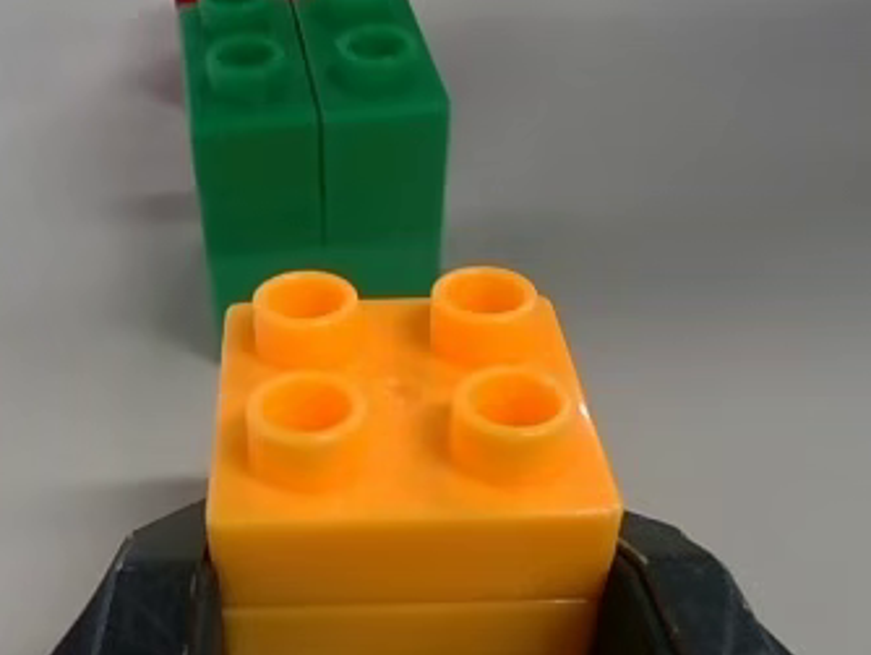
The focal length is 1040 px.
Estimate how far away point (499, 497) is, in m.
0.078
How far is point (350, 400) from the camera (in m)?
0.082
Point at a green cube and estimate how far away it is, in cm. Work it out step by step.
Location: (256, 139)
Opposite edges: (192, 128), (316, 114)
Span in the image = √((316 - 192)² + (128 - 114)²) = 125 px
Real span ≈ 1.4 cm
Distance from the camera = focal length × real span / span in the image = 1040 × 1.4 / 125 = 11.6 cm
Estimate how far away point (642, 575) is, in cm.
7.9
